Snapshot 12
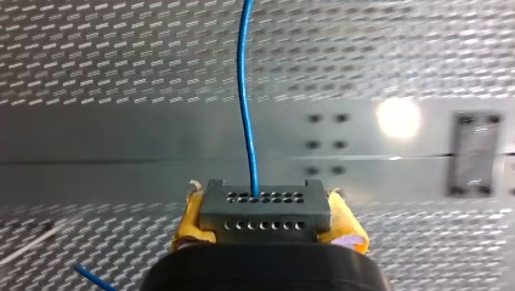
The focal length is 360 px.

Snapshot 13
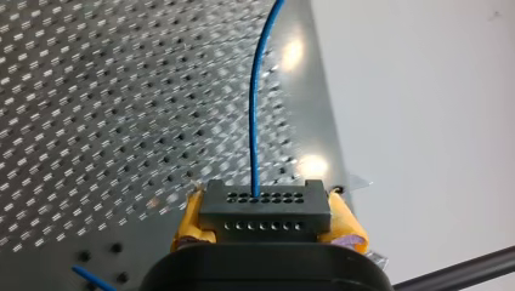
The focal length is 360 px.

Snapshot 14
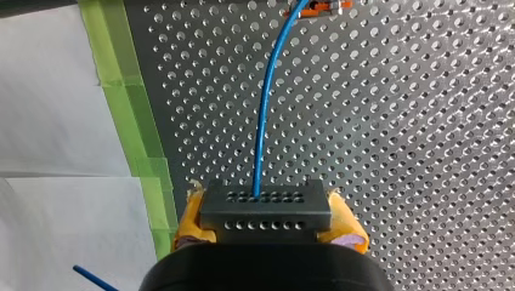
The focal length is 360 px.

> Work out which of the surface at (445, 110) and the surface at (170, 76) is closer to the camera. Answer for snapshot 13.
the surface at (170, 76)
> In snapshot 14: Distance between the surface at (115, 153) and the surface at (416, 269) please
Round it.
about 42 cm
